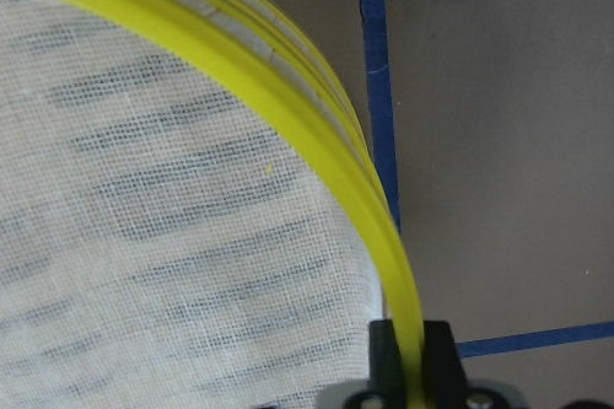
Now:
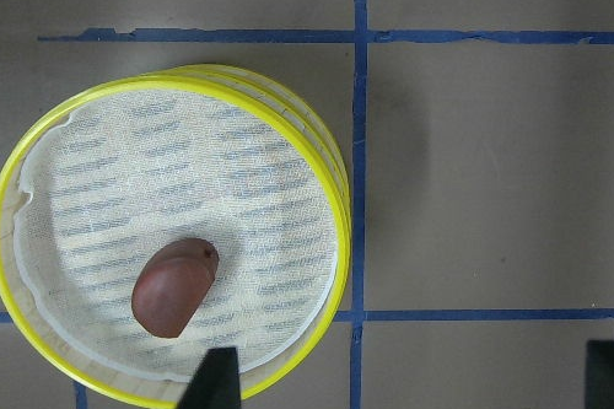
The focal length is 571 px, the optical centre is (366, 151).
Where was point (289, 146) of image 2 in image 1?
[236, 106]
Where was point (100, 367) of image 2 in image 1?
out of view
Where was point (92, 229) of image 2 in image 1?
out of view
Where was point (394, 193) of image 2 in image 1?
[447, 156]
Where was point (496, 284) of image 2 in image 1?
out of view
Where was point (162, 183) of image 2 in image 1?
out of view
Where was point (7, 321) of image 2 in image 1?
out of view
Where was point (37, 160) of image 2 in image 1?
out of view
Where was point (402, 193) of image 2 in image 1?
[460, 155]
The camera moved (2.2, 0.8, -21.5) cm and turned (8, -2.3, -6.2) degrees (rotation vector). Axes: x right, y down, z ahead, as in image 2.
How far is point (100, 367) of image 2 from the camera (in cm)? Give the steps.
Same point in image 1: out of view, so can't triangulate
Depth: about 37.9 cm
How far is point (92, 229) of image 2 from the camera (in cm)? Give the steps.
Same point in image 1: out of view, so can't triangulate
Depth: about 38.1 cm
